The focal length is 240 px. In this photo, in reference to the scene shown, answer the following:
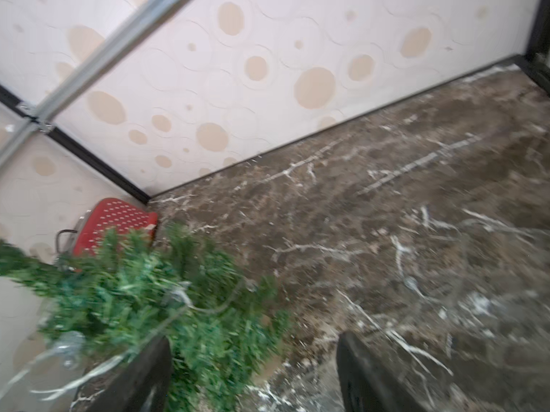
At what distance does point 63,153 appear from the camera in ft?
2.447

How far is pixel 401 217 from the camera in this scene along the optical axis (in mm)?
467

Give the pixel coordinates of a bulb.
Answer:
(71, 345)

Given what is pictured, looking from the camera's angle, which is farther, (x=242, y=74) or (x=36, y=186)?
(x=36, y=186)

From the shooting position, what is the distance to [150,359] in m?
0.074

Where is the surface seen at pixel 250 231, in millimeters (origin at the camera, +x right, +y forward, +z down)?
(-65, 610, 61)

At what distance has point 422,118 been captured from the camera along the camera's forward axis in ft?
1.840

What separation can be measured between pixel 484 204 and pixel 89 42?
2.833 feet

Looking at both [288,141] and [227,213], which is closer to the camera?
[227,213]

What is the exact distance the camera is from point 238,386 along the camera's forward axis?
0.265m

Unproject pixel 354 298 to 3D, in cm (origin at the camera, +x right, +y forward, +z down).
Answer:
(13.5, 42.8, 14.9)

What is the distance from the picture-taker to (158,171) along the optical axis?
87.6 cm

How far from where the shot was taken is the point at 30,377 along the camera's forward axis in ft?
1.845

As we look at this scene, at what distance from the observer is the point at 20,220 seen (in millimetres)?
611

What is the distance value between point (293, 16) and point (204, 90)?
0.888ft

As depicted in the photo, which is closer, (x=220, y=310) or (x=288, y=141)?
(x=220, y=310)

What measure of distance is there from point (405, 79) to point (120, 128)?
815 millimetres

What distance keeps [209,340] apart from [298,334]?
245mm
